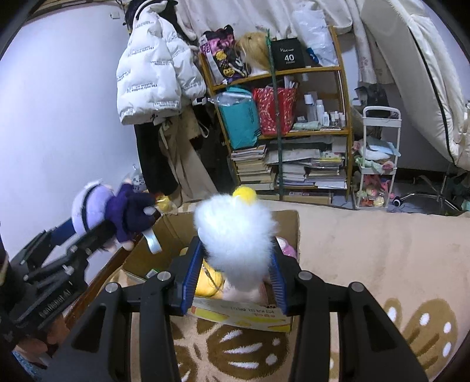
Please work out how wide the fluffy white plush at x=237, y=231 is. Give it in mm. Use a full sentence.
A gripper closing on the fluffy white plush at x=237, y=231 needs an opening of about 43 mm.
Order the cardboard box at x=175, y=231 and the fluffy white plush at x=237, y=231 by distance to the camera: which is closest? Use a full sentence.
For the cardboard box at x=175, y=231 versus the fluffy white plush at x=237, y=231, closer to the camera is the fluffy white plush.
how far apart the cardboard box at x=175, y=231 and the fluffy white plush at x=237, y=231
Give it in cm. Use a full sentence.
The Euclidean distance from the cardboard box at x=175, y=231 to the fluffy white plush at x=237, y=231 measures 28.4 cm.
